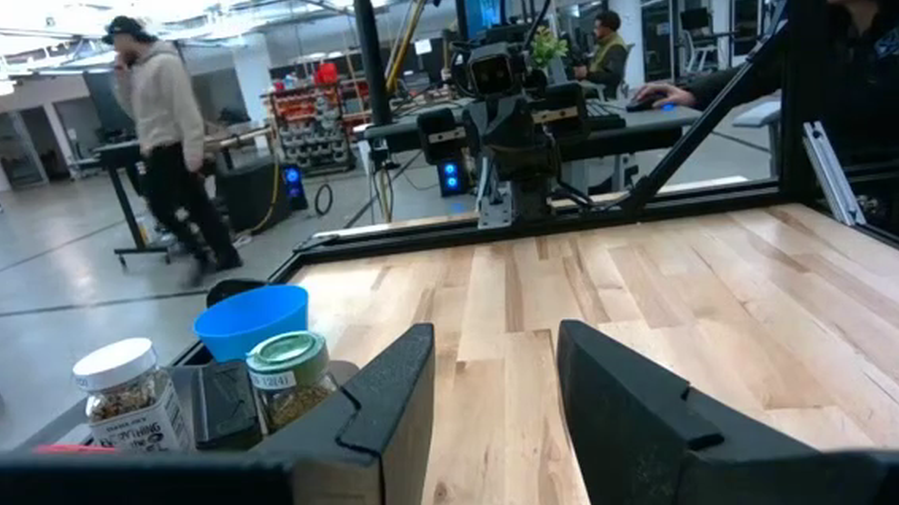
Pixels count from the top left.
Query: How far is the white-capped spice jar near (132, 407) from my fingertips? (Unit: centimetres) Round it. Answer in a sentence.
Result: I estimate 30 centimetres.
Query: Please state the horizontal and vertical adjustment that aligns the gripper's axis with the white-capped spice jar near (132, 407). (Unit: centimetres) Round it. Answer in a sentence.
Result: You'd move 21 centimetres left and 14 centimetres down.
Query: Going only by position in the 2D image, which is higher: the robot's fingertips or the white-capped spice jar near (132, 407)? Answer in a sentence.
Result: In the 2D image, the robot's fingertips appear higher than the white-capped spice jar near (132, 407).
